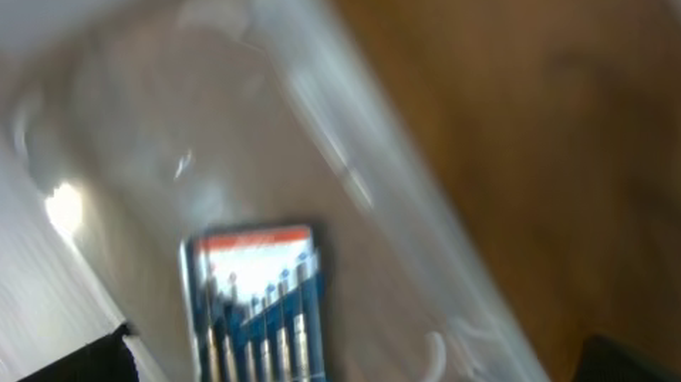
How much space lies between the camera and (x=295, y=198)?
0.922ft

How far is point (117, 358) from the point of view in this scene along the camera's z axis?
0.291ft

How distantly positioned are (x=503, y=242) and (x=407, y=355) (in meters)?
0.095

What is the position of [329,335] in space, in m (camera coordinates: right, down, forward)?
(-0.007, 0.089, 0.281)

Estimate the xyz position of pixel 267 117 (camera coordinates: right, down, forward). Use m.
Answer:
(-0.043, -0.044, 0.280)

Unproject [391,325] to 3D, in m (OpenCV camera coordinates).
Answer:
(0.032, 0.084, 0.285)

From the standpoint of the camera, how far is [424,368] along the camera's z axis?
11.28 inches

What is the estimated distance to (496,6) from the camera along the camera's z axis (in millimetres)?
296

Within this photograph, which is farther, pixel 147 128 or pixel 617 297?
pixel 617 297

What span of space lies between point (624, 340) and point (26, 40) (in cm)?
41.6

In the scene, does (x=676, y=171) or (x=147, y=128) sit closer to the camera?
(x=147, y=128)

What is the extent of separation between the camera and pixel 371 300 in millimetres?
284

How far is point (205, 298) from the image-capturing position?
267 millimetres

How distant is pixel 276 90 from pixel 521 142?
0.520 feet

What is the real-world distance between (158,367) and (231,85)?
17.3 centimetres

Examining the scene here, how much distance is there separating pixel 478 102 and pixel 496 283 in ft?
0.381

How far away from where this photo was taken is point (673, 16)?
1.007 feet

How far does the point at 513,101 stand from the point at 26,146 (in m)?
0.295

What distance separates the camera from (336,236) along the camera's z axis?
0.928ft

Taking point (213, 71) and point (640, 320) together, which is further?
point (640, 320)

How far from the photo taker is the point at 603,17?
0.302 metres
